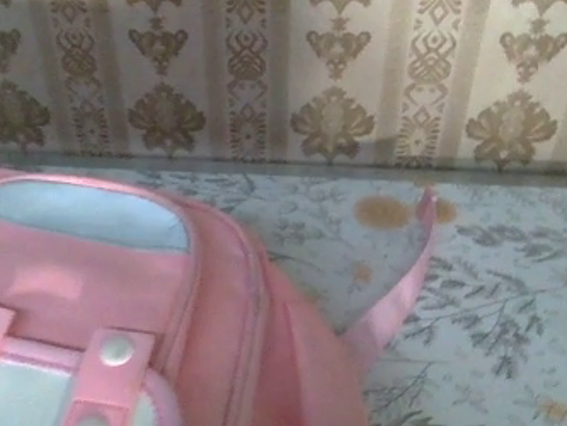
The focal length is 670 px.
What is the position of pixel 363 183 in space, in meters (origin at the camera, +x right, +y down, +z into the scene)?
(0.062, -0.024, 0.544)

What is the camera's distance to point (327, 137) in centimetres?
57.6

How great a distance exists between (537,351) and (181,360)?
0.249m

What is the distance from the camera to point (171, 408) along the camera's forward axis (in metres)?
0.241

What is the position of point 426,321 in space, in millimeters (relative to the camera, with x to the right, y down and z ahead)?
(89, 69, 437)

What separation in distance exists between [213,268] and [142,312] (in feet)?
0.164

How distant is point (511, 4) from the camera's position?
498mm

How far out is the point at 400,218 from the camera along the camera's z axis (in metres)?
0.512

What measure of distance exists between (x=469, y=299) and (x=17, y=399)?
309 millimetres

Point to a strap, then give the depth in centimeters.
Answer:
[399, 285], 42.9 centimeters

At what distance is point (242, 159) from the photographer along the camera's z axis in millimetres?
593

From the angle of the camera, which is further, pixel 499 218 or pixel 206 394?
pixel 499 218

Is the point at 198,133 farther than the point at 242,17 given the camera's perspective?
Yes

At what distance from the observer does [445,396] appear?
393 mm

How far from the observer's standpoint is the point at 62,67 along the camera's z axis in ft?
1.788

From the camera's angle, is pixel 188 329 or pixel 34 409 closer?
pixel 34 409

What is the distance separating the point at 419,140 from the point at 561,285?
6.64 inches

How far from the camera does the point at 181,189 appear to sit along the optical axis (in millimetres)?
535
